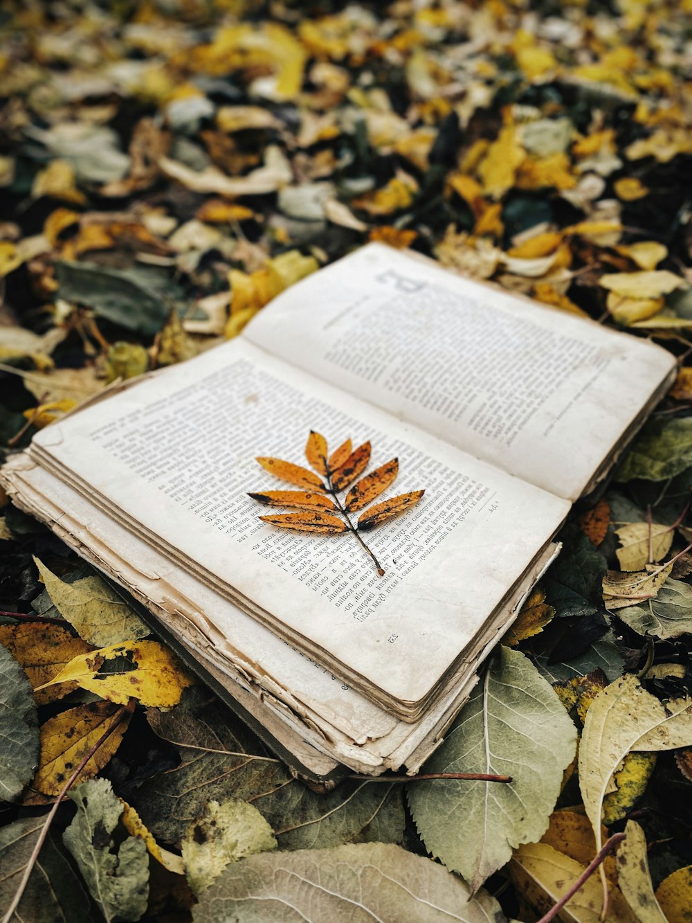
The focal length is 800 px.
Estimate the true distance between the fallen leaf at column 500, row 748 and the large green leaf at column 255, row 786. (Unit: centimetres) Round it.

9

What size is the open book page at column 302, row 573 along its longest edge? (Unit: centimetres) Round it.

19

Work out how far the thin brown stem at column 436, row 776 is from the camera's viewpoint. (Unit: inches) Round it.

11

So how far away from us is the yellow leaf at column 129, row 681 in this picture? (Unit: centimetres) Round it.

30

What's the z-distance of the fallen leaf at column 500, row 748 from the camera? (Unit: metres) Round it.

0.29

